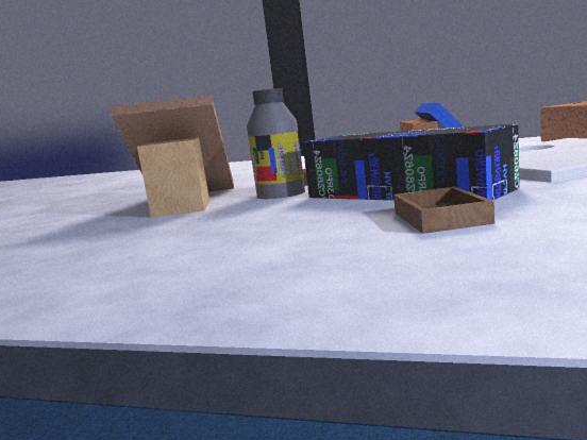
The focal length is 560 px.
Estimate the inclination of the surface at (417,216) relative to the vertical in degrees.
1
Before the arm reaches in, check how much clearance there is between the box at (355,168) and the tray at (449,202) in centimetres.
1
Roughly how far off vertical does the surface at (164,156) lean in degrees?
0
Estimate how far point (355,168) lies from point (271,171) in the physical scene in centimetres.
10
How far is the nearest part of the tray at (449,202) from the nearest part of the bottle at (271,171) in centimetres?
17
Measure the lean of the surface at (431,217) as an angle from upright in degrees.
0
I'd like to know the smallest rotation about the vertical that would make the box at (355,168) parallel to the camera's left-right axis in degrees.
44
